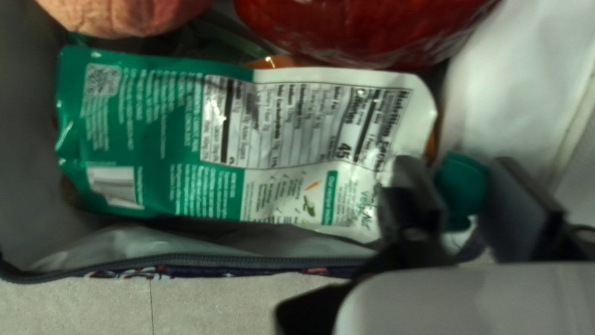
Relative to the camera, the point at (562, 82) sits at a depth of 6 inches.
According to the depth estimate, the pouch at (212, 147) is 6 inches from the camera.
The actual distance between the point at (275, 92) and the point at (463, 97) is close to 3 inches.
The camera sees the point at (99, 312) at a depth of 11 inches.
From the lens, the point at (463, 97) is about 7 inches away.
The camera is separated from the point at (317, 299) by 4 inches.
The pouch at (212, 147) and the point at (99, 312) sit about 7 inches from each other.
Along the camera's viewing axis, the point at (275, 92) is 6 inches out.
